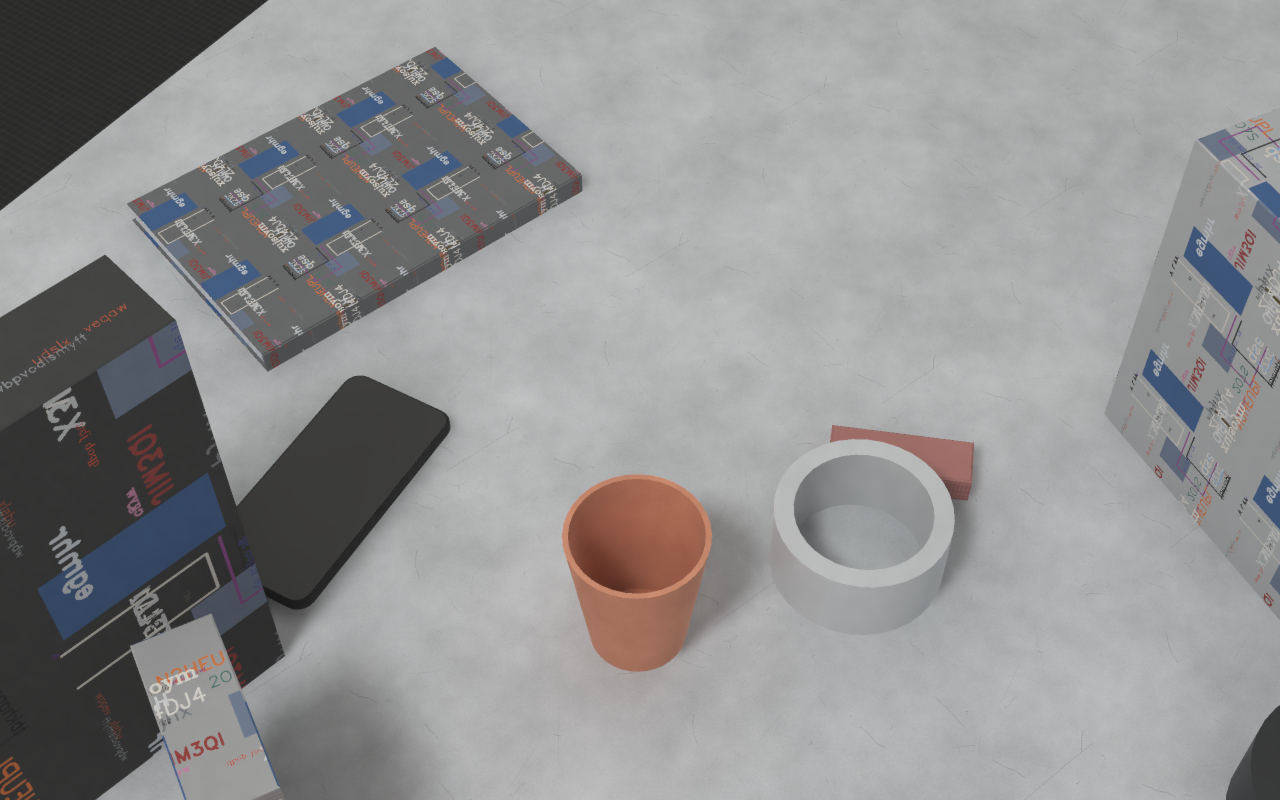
Distance of the spot at pixel (767, 75) from the lens? I need it in millimetres. A rough figure will do.
Answer: Approx. 1227 millimeters.
Relative to the camera, is the cup near (637, 556) farther off than the book near (352, 204)?
Answer: Nope.
What's the range from the camera to the phone near (335, 486)? I need it in millimetres. A rough figure will do.
Answer: Approx. 993 millimeters.
the depth at the spot at pixel (182, 258)? I need it in millimetres. A rough figure will do.
Answer: Approx. 1096 millimeters.
